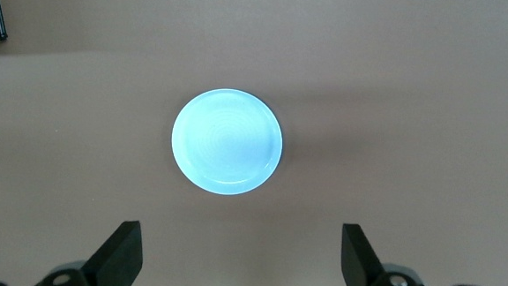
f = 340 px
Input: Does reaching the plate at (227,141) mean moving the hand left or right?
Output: Left
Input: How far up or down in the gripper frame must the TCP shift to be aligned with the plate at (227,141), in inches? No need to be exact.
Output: 2 inches down
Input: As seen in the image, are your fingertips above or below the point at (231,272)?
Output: Above
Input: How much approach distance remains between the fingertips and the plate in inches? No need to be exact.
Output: 17 inches
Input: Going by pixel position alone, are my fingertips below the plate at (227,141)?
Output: Yes
